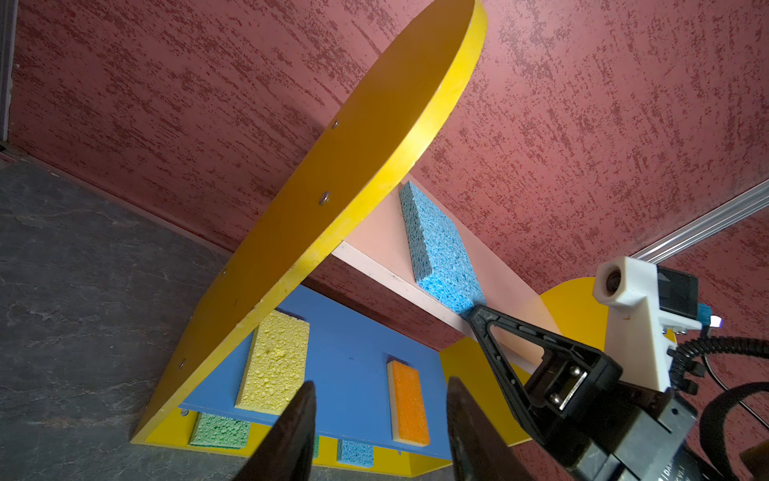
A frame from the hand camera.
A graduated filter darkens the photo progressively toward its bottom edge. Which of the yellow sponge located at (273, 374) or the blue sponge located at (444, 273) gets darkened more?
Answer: the yellow sponge
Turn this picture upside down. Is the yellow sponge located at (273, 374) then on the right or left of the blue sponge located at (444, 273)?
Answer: right
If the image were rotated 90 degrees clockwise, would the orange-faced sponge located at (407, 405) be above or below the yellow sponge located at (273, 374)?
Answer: below
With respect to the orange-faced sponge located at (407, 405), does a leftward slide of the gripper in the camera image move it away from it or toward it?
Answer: away from it
